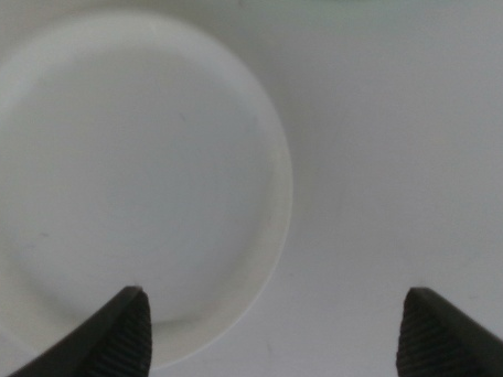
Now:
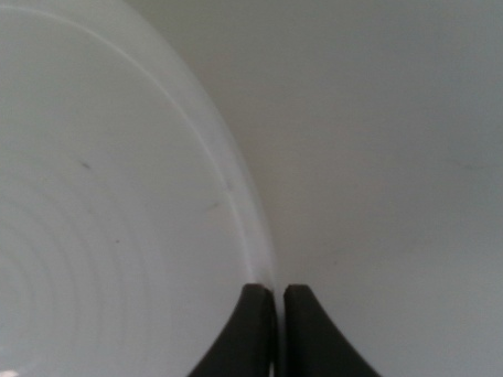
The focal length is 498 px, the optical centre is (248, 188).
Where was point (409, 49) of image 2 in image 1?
out of view
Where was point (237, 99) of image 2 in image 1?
out of view
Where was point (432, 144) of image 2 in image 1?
[0, 52]
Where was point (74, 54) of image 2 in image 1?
out of view
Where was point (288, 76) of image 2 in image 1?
out of view
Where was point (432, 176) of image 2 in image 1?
[4, 66]
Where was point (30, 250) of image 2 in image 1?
out of view
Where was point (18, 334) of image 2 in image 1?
out of view
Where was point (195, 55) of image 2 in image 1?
out of view
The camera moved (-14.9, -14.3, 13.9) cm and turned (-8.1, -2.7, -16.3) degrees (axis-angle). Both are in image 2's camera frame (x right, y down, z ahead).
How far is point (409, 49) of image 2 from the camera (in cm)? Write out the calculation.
Same point in image 1: out of view, so can't triangulate
Depth by eye ≈ 14.2 cm
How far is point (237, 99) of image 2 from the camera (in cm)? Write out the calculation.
Same point in image 1: out of view, so can't triangulate
Depth by eye ≈ 15.2 cm
